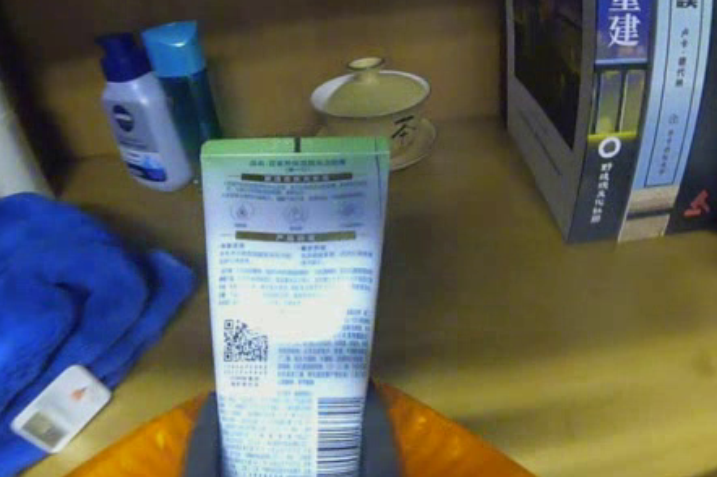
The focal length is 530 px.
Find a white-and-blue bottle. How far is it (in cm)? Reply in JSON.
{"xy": [135, 99], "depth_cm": 36.2}
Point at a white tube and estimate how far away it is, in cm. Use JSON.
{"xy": [294, 189], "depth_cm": 11.3}
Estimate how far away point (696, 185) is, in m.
0.232
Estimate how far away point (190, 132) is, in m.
0.373
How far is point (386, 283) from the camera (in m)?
0.284
